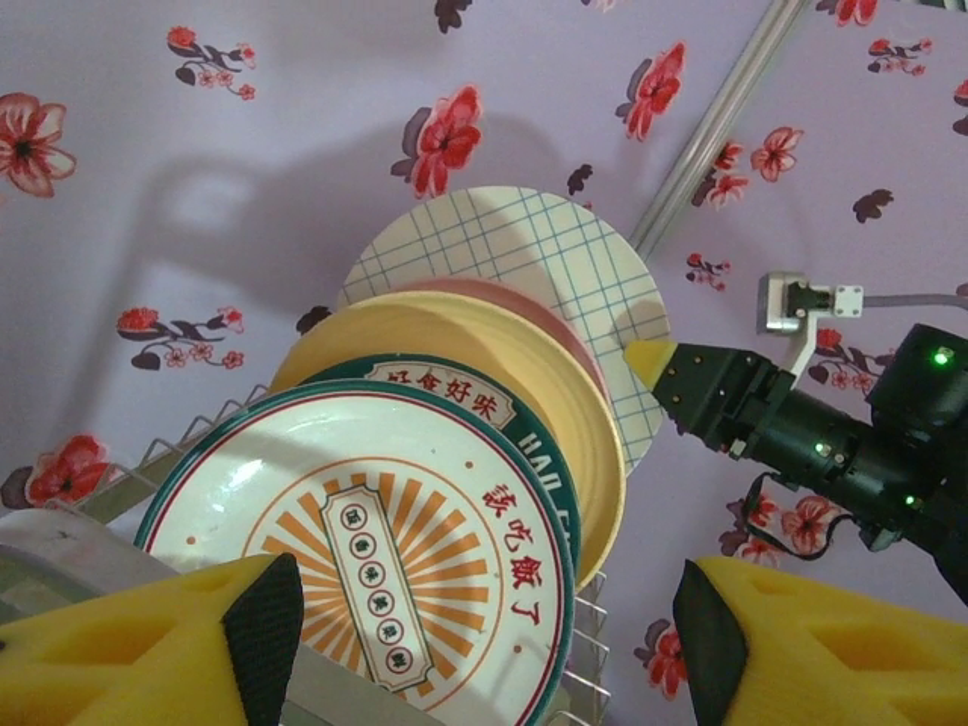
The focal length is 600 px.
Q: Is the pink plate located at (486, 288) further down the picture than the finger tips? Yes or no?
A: no
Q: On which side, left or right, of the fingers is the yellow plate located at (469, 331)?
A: left
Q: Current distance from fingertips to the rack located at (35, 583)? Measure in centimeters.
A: 15.1 cm
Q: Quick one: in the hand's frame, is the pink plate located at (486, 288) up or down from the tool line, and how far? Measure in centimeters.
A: 6.0 cm down
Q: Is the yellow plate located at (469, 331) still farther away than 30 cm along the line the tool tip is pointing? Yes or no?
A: no
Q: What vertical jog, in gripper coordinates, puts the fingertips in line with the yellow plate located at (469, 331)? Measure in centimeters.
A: 6.6 cm down
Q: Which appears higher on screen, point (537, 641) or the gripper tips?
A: the gripper tips
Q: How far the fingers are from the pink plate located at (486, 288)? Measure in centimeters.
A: 26.6 cm
